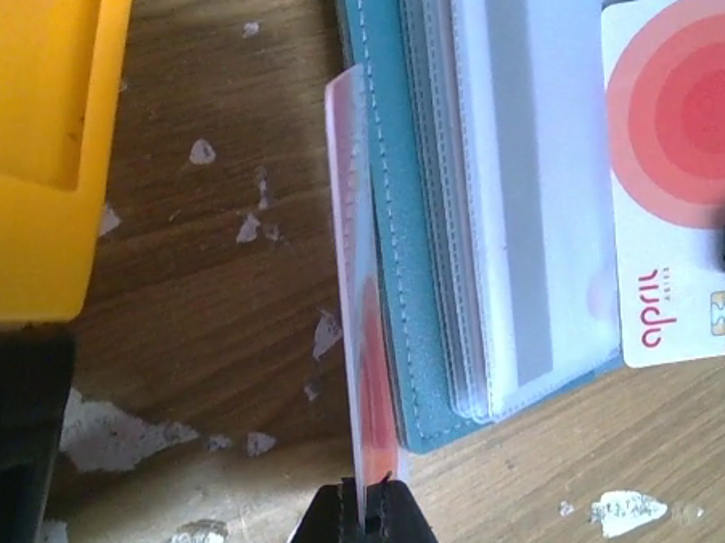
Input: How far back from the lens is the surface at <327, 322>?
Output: 0.127m
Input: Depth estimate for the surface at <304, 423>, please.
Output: 0.126m
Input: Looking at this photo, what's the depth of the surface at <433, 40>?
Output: 0.117m
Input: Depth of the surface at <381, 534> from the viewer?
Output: 0.076m
